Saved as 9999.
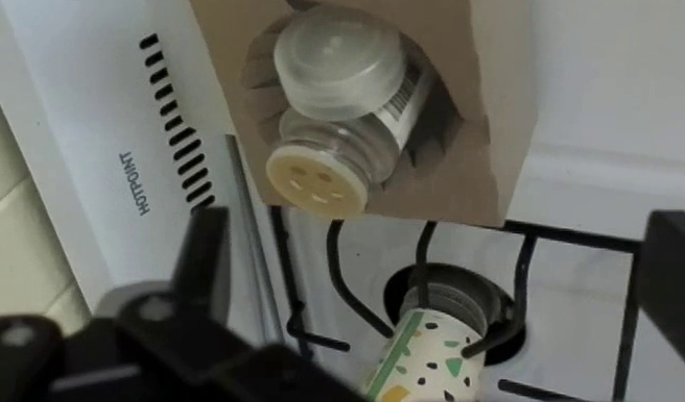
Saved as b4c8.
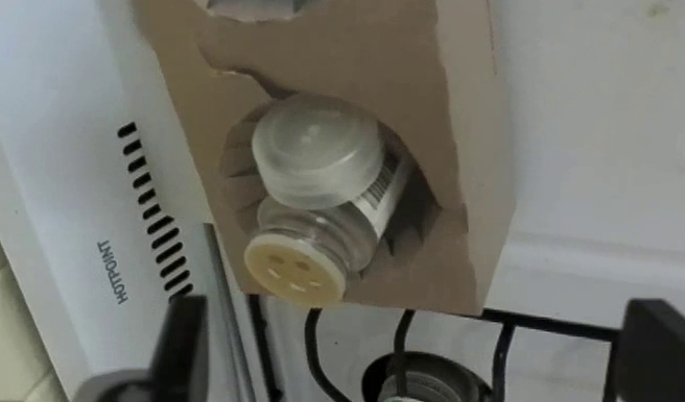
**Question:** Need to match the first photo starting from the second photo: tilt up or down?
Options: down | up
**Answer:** down

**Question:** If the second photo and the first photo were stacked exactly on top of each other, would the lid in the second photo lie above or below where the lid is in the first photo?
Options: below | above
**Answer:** below

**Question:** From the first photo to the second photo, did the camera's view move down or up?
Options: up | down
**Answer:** up

